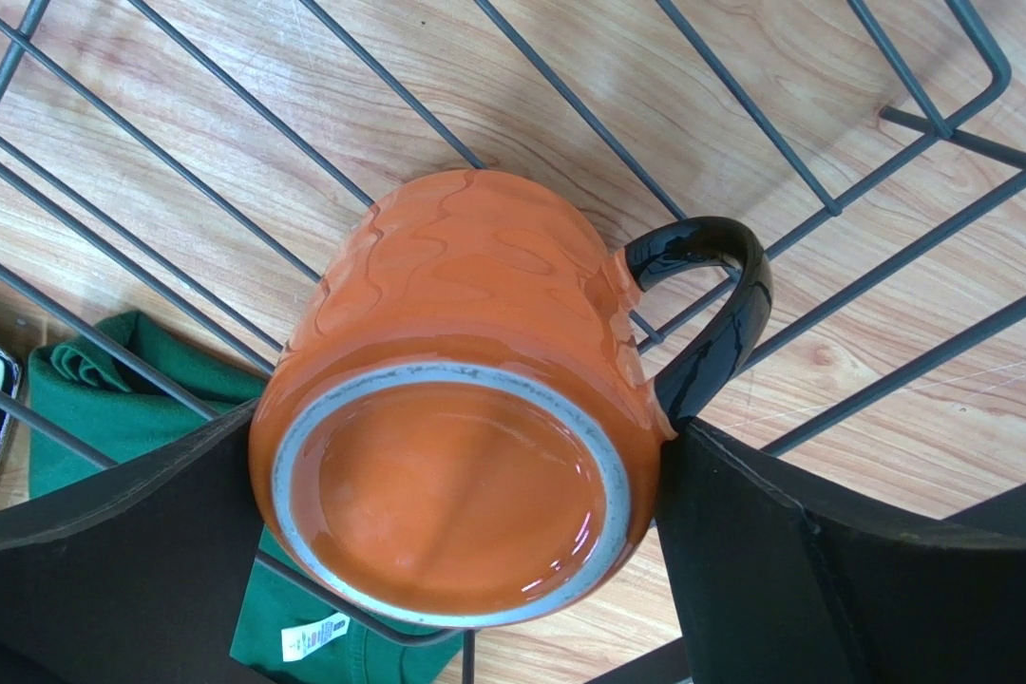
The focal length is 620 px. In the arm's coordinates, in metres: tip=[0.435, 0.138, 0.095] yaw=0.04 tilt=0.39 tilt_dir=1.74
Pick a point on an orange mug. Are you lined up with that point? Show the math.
Orange mug: pixel (465, 424)
Where the gripper would land: (457, 410)
Error right in the image: about 0.004 m
Error up in the image: about 0.022 m (measured in the arm's xy plane; from this camera angle, the point appears below the landing spot)
Image right, in the arm's axes = (cos(yaw), sin(yaw)) = (cos(0.04), sin(0.04)) = (0.999, 0.040)
Image up, in the arm's axes = (-sin(yaw), cos(yaw)) = (-0.040, 0.999)
Move = error right * image right + error up * image up = 0.004 * (0.999, 0.040) + 0.022 * (-0.040, 0.999) = (0.003, 0.022) m
Goal = tip + move = (0.435, 0.138) + (0.003, 0.022) = (0.438, 0.160) m
Length of the move = sqrt(0.003^2 + 0.022^2) = 0.022 m
Lined up (within 0.02 m)? 0.022 >= 0.02, so no
